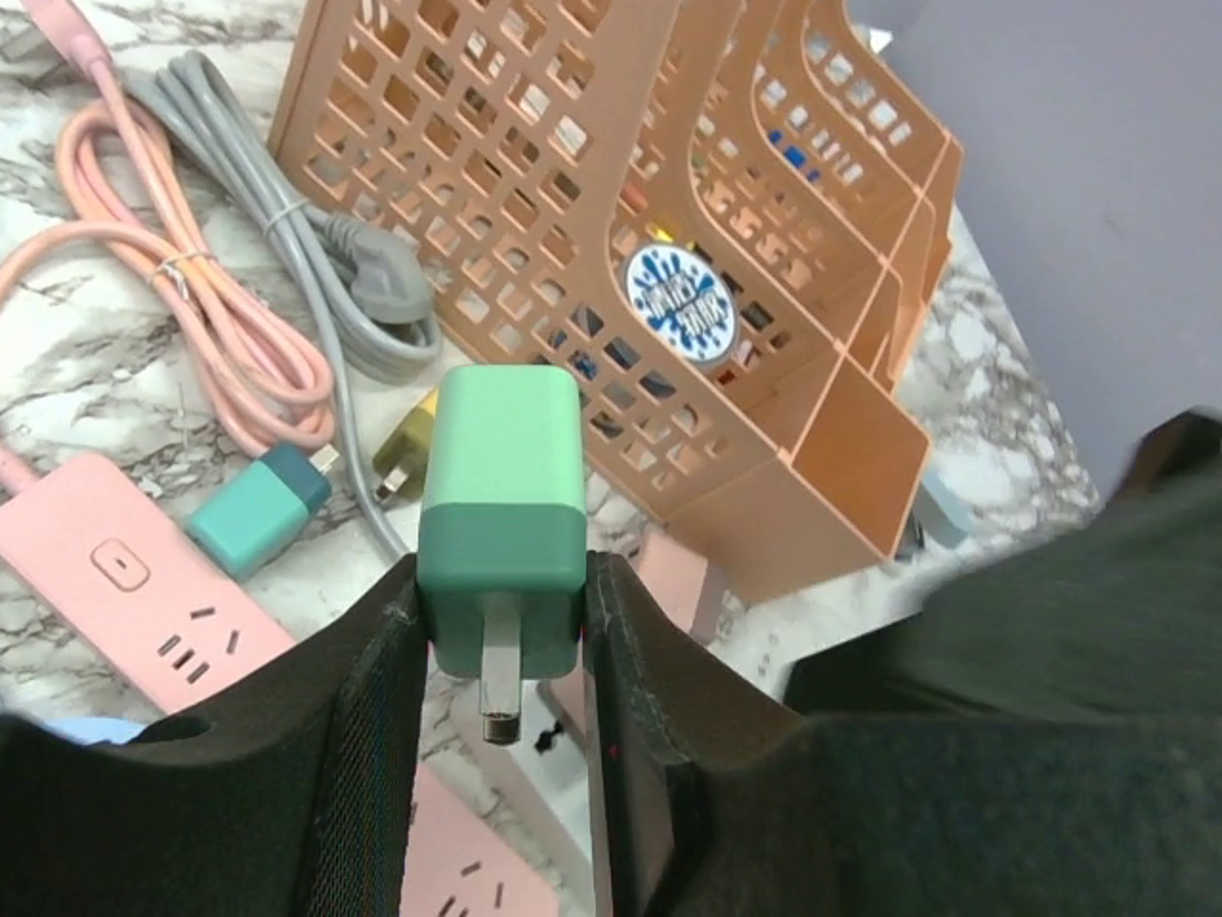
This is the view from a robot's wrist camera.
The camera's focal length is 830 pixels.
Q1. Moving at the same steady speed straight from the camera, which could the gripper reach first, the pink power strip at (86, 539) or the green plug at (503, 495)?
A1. the green plug

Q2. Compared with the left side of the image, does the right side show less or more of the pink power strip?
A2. less

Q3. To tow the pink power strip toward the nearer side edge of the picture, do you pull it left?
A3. yes

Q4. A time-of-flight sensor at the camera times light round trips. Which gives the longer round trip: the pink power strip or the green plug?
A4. the pink power strip

